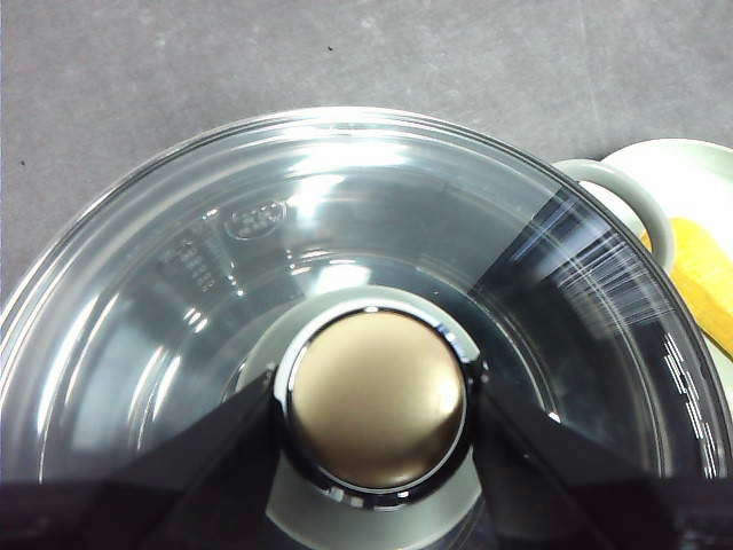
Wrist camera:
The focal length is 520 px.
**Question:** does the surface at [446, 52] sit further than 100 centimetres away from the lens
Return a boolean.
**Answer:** false

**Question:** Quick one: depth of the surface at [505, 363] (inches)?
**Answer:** It's about 8 inches away.

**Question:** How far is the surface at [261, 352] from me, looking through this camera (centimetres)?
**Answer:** Roughly 14 centimetres.

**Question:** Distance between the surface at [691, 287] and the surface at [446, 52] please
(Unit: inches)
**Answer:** Looks like 10 inches.

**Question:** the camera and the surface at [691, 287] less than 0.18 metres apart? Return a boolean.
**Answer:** false

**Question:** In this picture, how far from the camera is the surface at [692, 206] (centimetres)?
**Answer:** I'd estimate 37 centimetres.

